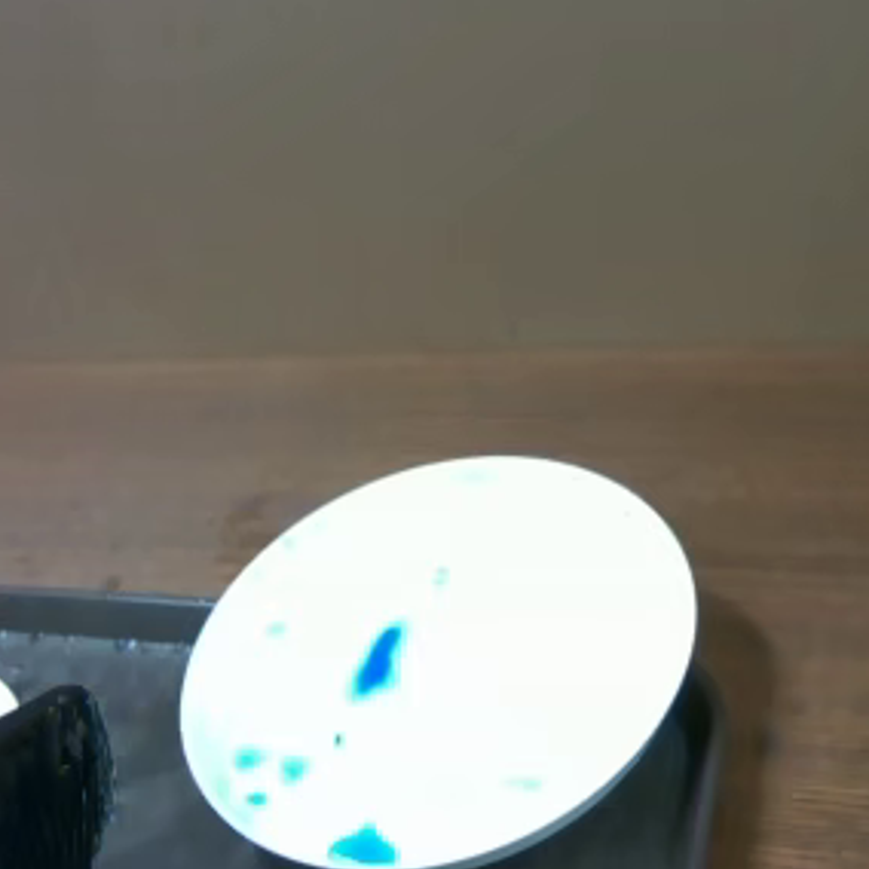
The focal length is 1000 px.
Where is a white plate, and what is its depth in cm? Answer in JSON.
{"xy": [445, 653], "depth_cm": 36.7}
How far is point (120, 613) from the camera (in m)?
0.43
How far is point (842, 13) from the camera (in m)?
0.52
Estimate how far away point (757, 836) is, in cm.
29.9
